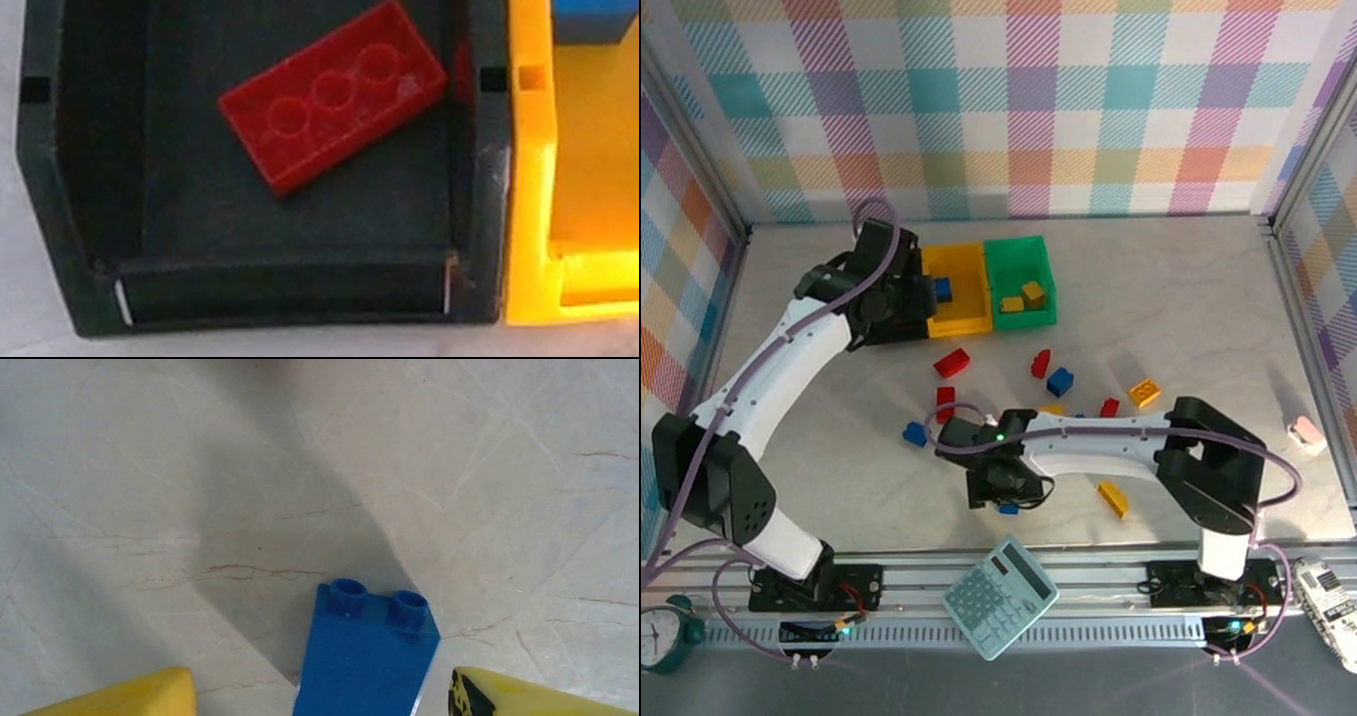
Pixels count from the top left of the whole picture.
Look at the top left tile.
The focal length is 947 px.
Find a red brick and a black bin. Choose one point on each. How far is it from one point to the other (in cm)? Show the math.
Red brick: at (335, 94), depth ≈ 29.5 cm
Black bin: at (85, 15), depth ≈ 24.9 cm
Gap in the image plane ≈ 6.2 cm
Depth gap = 29.5 - 24.9 = 4.6 cm
Total distance = √(gap in the image plane² + depth gap²) = √(6.2² + 4.6²) = 7.7 cm
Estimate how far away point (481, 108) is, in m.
0.235
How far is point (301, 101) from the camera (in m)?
0.289
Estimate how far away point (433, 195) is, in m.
0.308
